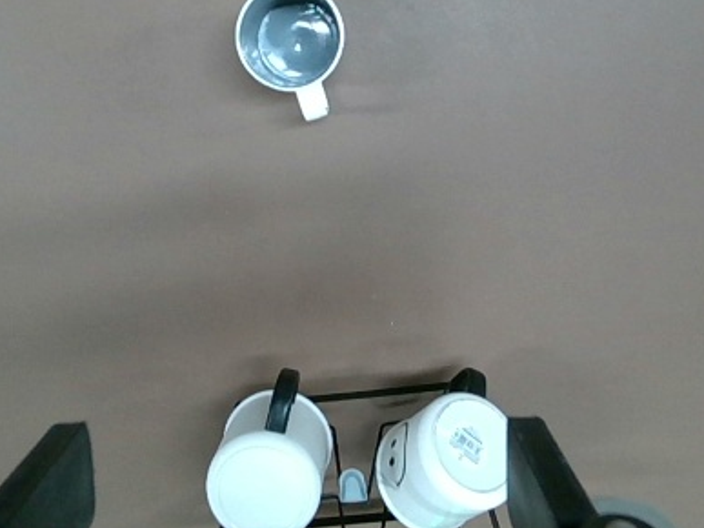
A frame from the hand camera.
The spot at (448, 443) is 14.8 centimeters above the work surface.
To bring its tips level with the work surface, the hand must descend 47.8 centimeters.
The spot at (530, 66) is 0.0 centimeters above the work surface.
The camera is 63.0 centimeters above the work surface.
